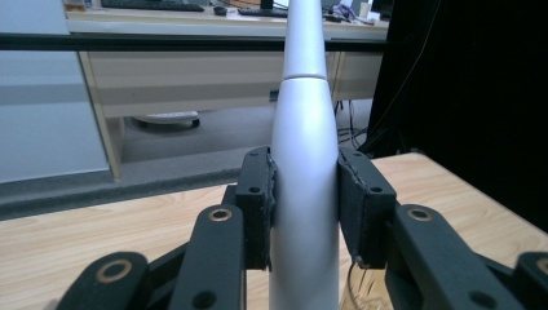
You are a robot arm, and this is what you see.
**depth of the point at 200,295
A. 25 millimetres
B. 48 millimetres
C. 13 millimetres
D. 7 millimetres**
B

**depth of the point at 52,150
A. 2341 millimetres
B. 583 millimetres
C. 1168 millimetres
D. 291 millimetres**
C

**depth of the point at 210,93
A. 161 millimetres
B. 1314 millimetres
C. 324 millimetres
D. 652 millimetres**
B

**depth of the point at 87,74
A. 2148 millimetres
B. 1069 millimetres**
B

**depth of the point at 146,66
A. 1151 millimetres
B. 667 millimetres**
A

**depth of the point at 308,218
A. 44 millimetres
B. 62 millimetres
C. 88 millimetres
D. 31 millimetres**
C

